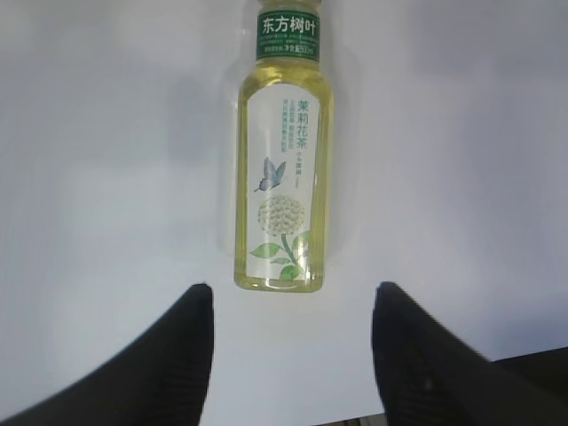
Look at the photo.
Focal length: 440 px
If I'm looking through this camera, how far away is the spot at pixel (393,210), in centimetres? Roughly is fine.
33 centimetres.
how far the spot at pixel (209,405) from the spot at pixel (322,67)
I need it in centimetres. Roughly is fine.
27 centimetres.
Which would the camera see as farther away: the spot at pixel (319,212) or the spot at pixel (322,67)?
The spot at pixel (322,67).
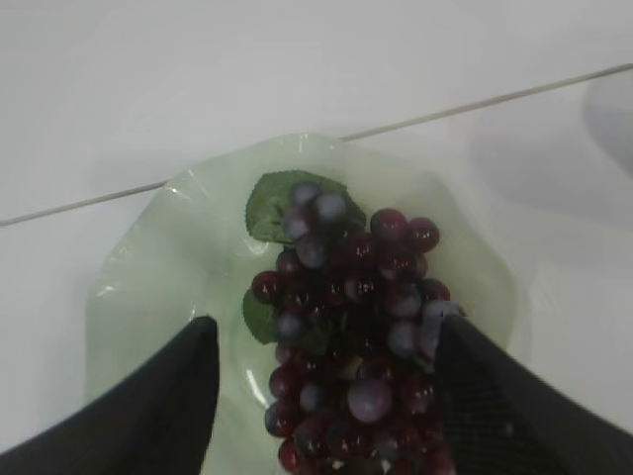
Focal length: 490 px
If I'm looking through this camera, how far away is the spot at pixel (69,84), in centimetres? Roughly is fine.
37 centimetres.
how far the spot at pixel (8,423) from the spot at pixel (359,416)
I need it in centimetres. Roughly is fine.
23 centimetres.
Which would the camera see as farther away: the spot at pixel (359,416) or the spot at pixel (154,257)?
The spot at pixel (154,257).
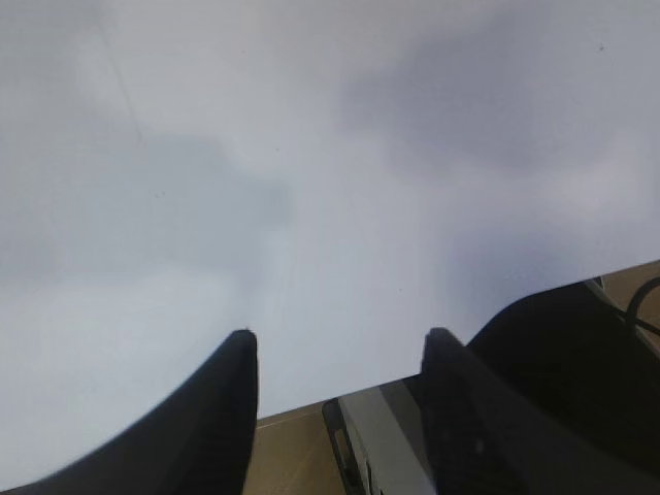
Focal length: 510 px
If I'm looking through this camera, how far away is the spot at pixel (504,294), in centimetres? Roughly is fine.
26 centimetres.
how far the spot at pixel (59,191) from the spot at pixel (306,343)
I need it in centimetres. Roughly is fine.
13 centimetres.
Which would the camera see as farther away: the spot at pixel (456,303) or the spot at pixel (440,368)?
The spot at pixel (456,303).
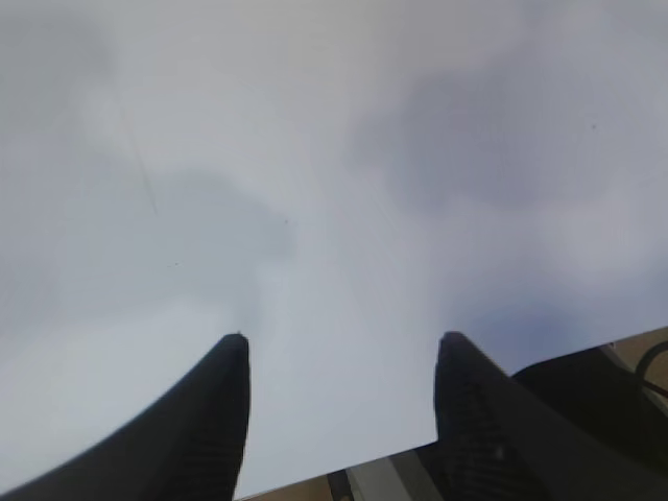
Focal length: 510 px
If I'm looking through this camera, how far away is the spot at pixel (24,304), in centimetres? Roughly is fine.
23 centimetres.
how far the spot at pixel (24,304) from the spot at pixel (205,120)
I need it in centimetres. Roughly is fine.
12 centimetres.
